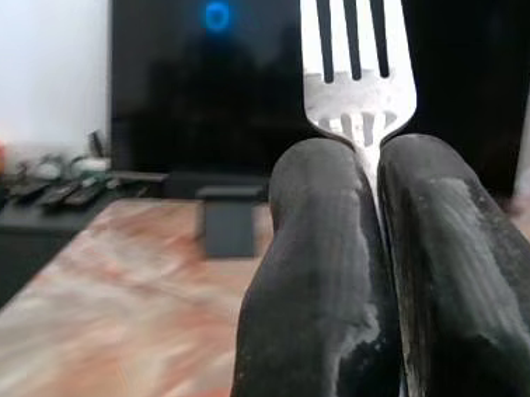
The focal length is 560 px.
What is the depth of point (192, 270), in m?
0.62
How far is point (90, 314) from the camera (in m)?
0.50
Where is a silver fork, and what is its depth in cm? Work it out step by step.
Pixel: (359, 111)
Edges: (304, 78), (411, 71)
Apparent size = √((411 − 304)² + (78 − 71)²) = 107 px
True size ≈ 2.2 cm
Distance from the camera = focal length × true size ÷ apparent size = 560 × 2.2 ÷ 107 = 11.5 cm
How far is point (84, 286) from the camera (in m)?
0.56
